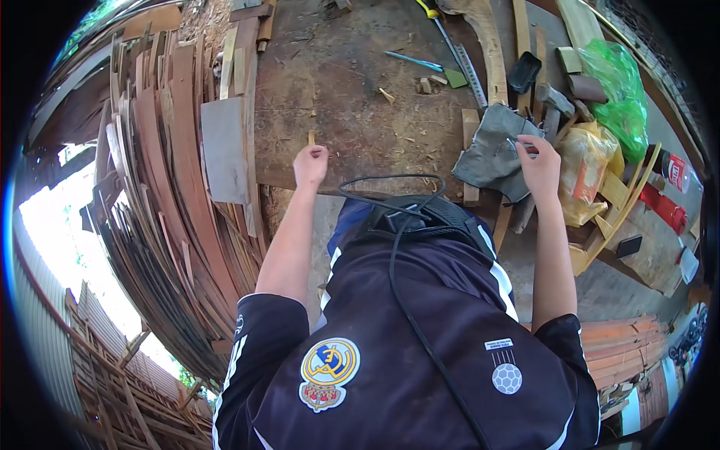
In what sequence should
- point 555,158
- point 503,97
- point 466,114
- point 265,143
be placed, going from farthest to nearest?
1. point 265,143
2. point 466,114
3. point 503,97
4. point 555,158

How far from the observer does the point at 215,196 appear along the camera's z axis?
2.012 ft

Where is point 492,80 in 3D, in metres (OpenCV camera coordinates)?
(0.269, -0.320, 0.350)

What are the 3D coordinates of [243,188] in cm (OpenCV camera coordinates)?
(-33.9, -12.4, 57.3)

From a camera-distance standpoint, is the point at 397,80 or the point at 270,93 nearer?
the point at 397,80

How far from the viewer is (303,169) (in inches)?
19.16

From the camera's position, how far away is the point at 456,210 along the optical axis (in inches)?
15.38

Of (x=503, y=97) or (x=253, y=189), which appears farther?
(x=253, y=189)

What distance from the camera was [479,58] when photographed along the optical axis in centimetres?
35.9

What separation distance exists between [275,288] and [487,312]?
0.302 meters

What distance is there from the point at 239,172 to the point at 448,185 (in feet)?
1.827

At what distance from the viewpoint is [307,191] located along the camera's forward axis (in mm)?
460

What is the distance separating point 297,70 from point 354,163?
0.308m

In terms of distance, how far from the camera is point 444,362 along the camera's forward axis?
0.178 meters

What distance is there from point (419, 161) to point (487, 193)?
19.5 centimetres

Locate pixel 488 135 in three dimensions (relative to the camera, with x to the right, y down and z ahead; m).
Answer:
(0.272, -0.212, 0.421)

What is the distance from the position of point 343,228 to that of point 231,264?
6.097ft

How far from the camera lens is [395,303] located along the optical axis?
9.79 inches

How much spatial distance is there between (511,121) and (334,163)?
45.8cm

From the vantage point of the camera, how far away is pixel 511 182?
1.520 ft

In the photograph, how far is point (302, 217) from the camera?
0.433 meters

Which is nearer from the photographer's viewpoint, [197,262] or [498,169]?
[498,169]

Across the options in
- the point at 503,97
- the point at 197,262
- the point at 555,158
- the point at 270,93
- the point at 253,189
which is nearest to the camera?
the point at 555,158
